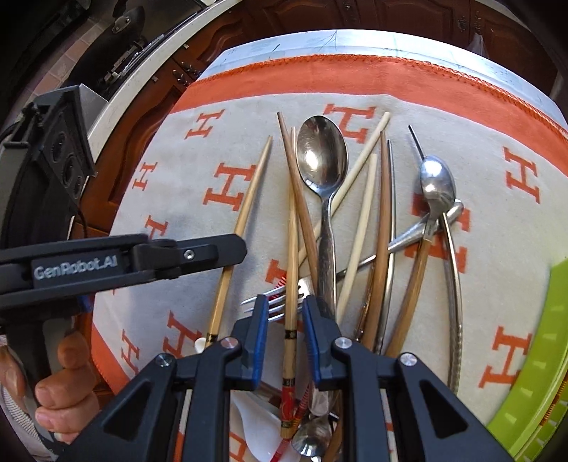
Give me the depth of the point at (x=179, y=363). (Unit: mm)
69 mm

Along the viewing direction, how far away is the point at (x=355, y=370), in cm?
6.3 cm

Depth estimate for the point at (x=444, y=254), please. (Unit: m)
0.110 m

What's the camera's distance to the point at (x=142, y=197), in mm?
237 mm

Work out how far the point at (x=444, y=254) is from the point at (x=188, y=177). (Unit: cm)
23.9 cm

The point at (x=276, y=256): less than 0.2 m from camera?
Yes

